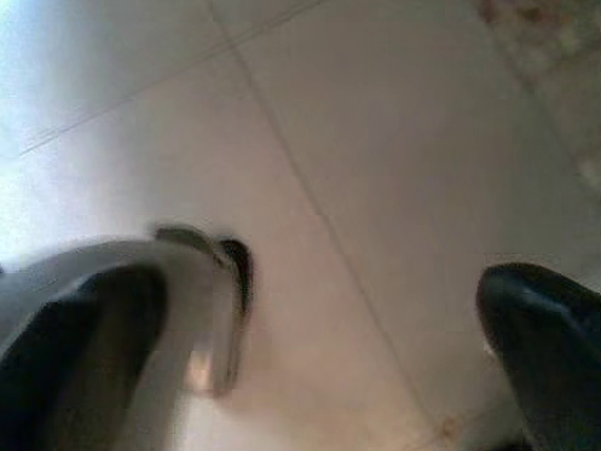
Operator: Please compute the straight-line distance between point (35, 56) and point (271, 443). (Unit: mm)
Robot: Estimated: 592 mm.
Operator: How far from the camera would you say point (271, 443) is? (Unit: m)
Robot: Around 0.635 m.
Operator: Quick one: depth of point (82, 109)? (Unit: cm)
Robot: The depth is 62.6 cm.
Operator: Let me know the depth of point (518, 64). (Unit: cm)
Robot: About 67.1 cm from the camera.
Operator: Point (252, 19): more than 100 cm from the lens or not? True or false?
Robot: false
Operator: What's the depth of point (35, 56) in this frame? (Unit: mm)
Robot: 625 mm, roughly.
